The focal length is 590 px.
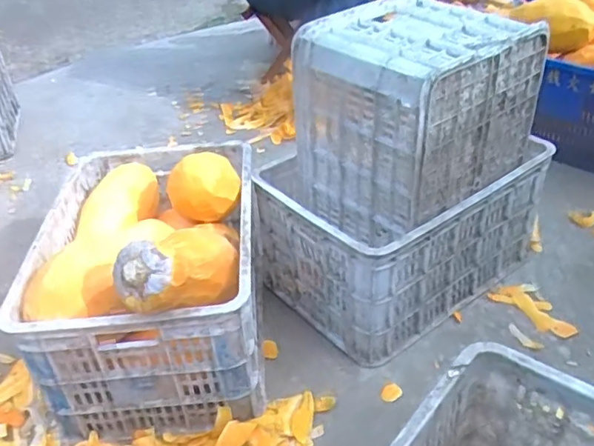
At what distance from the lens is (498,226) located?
3.585 ft

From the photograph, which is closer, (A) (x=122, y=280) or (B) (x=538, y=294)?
(A) (x=122, y=280)

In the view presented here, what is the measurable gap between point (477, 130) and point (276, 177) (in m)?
0.375

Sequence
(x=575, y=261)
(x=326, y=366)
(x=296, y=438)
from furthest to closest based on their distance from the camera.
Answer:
(x=575, y=261), (x=326, y=366), (x=296, y=438)

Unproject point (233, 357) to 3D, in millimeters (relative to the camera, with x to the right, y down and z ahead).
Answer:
(-92, 195, 852)

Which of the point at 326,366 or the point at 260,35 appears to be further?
the point at 260,35

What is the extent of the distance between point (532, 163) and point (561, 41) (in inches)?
16.76

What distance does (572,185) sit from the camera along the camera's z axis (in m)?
1.404

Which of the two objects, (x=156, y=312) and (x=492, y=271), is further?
(x=492, y=271)

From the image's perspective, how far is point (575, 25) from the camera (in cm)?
130.3

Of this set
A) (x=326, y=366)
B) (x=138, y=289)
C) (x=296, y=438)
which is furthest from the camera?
(x=326, y=366)

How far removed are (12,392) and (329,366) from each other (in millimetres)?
562

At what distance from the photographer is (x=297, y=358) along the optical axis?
1.075 m

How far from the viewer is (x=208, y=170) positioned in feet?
3.331

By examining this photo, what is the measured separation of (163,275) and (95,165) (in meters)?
0.537

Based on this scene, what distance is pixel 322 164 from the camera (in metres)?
1.065

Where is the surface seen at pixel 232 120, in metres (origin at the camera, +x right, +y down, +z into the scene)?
(-0.204, -0.323, 1.856)

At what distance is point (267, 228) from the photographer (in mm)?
1106

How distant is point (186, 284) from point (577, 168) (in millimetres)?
1066

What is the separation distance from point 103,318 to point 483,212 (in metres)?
0.650

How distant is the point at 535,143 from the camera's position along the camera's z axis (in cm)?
108.7

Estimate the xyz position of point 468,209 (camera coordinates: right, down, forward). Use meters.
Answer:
(0.285, -0.023, 0.977)

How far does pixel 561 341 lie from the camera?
104.5cm
